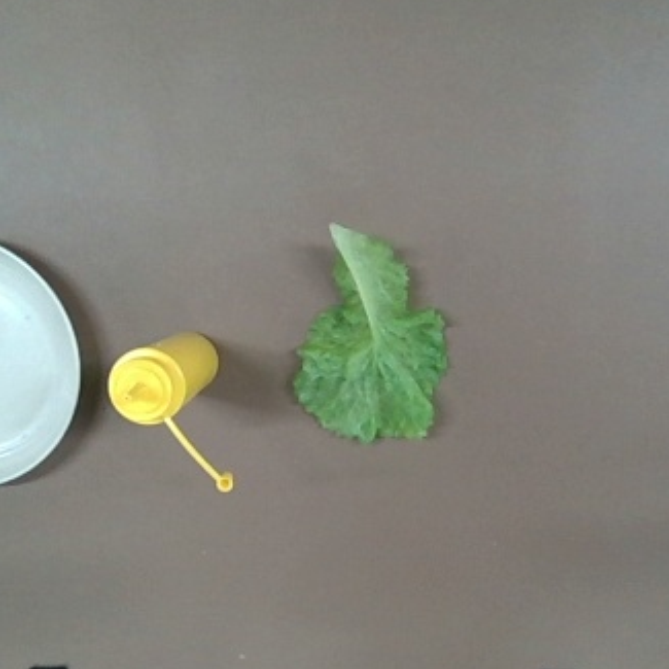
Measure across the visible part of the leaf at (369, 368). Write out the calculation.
Real size ~ 14.1 cm
Endpoints: (351, 436), (399, 259)
Apparent size = sqrt((399 - 351)**2 + (436 - 259)**2) = 183 px
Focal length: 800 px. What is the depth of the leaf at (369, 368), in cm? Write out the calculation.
Distance = focal length * real size / apparent size = 800 * 14.1 / 183 = 61.6 cm
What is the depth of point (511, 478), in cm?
64.0
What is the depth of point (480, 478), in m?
0.64
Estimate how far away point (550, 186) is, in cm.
59.7
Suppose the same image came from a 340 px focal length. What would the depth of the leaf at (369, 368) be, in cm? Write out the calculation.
Distance = focal length * real size / apparent size = 340 * 14.1 / 183 = 26.2 cm
